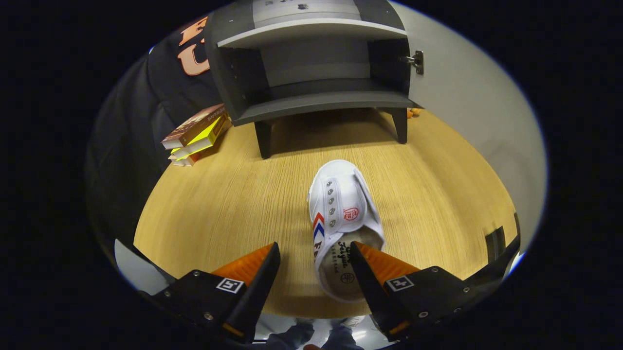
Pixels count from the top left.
am i right that the cabinet located at 311,62 is further from camera than the table located at 218,204

yes

Report the depth value at pixel 404,113. Give it in inches.

roughly 10.2 inches

I'd like the distance from the camera to pixel 199,132. Give it in inches.

roughly 14.2 inches

